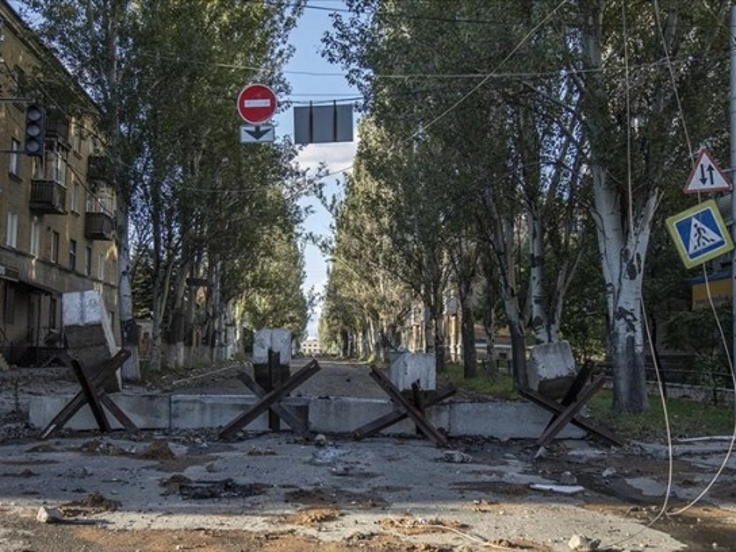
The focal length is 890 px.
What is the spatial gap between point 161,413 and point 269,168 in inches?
853

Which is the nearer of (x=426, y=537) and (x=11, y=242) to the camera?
(x=426, y=537)

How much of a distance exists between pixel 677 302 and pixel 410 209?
40.8 feet

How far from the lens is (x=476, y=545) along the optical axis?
6706 mm

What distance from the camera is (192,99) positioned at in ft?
91.0

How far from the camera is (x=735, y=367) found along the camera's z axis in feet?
52.5

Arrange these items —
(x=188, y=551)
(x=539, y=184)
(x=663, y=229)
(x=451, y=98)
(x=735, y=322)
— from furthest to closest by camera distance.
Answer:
(x=663, y=229)
(x=539, y=184)
(x=451, y=98)
(x=735, y=322)
(x=188, y=551)

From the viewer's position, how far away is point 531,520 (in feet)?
25.2

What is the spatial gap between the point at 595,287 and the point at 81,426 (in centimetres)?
2890

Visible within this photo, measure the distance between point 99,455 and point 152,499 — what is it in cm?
313

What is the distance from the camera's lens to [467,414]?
44.7 feet

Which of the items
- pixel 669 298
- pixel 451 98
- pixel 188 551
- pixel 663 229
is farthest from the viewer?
pixel 669 298

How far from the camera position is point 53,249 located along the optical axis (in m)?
41.0

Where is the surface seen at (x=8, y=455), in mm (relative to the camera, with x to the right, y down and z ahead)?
(-4478, 2236, 10921)

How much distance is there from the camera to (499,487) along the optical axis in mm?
9362

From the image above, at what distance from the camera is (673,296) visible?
3717cm

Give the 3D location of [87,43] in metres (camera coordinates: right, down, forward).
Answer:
(-8.55, -7.07, 26.75)

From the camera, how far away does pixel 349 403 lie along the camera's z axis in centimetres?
1359

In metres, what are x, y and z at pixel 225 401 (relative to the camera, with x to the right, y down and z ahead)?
(-2.25, 1.97, 13.93)

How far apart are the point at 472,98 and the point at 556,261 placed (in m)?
8.82

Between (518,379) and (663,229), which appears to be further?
(663,229)

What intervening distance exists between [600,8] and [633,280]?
17.0 ft

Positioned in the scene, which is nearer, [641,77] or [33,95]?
[641,77]
